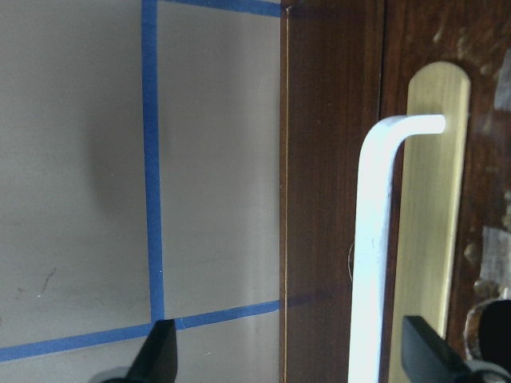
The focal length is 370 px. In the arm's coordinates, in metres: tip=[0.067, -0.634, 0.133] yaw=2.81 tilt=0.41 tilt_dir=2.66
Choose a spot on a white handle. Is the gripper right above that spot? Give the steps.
White handle: pixel (384, 139)
Where the gripper would land: (203, 240)
Error right in the picture ≈ 0.032 m
Error up in the picture ≈ 0.080 m
Picture right, in the arm's axes = (cos(yaw), sin(yaw)) = (cos(2.81), sin(2.81)) = (-0.946, 0.326)
Picture up, in the arm's axes = (-sin(yaw), cos(yaw)) = (-0.326, -0.946)
Move = error right · picture right + error up · picture up = 0.032 · (-0.946, 0.326) + 0.080 · (-0.326, -0.946) = (-0.056, -0.065) m
Target = tip + move = (0.067, -0.634) + (-0.056, -0.065) = (0.011, -0.699) m
Distance to move = √((-0.056)² + (-0.065)²) = 0.086 m
Lined up (within 0.02 m)? 0.086 ≥ 0.02, so no
